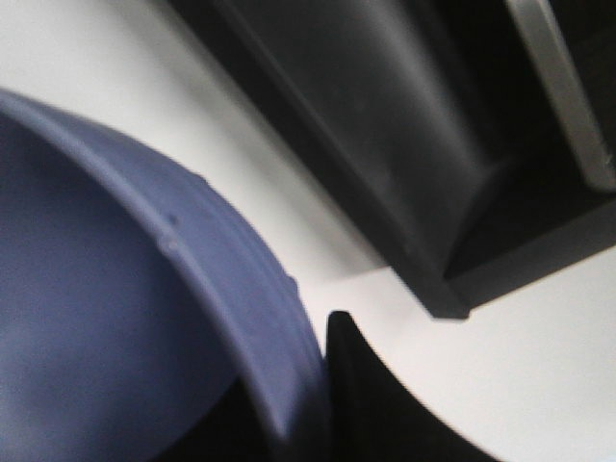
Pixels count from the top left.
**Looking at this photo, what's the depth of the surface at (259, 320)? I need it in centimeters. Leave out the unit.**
8

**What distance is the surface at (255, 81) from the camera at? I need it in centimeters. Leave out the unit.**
25

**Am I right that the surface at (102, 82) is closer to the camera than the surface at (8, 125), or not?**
No.

